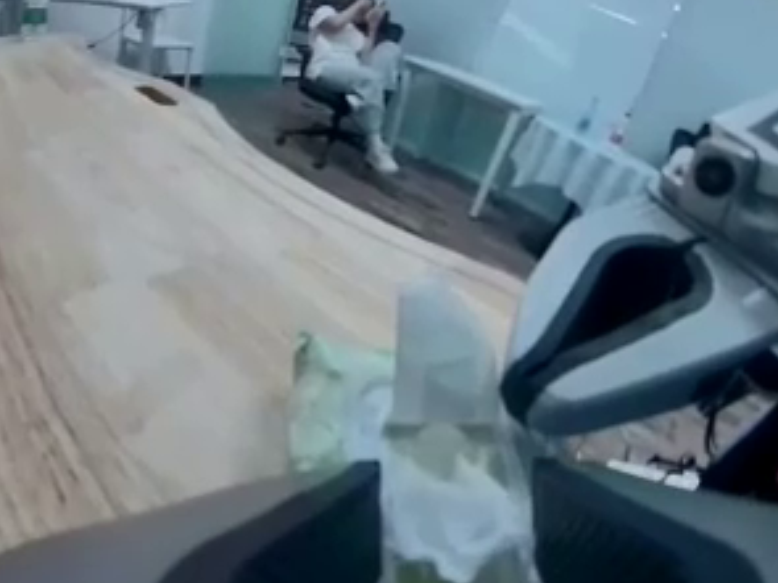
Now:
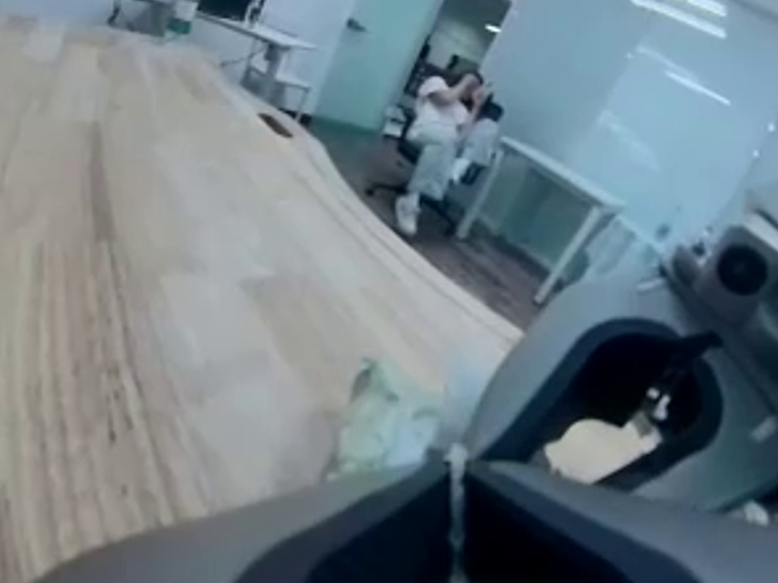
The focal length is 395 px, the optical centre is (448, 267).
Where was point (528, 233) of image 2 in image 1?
[451, 150]
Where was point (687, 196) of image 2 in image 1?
[601, 86]
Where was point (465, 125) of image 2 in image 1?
[365, 51]
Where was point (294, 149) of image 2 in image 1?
[180, 116]
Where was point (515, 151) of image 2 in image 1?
[422, 69]
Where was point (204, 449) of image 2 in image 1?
[158, 479]
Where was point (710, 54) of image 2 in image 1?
out of view
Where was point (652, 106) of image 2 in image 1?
[555, 1]
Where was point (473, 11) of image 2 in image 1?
out of view
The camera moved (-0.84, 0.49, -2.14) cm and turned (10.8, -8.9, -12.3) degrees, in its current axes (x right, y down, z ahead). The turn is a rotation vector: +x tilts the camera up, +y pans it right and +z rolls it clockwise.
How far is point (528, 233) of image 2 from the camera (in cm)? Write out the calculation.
Match in image 1: (451, 150)
Lens distortion: small
Without the rotation = (451, 150) rotated by (-10.8, 8.9, 12.3) degrees = (528, 236)
Shift in y = 236 - 233 = 3 px, too small to triangulate
Estimated depth: about 313.6 cm
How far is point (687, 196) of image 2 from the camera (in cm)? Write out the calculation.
Match in image 1: (601, 86)
Lens distortion: too large to triangulate
Estimated depth: about 251.1 cm
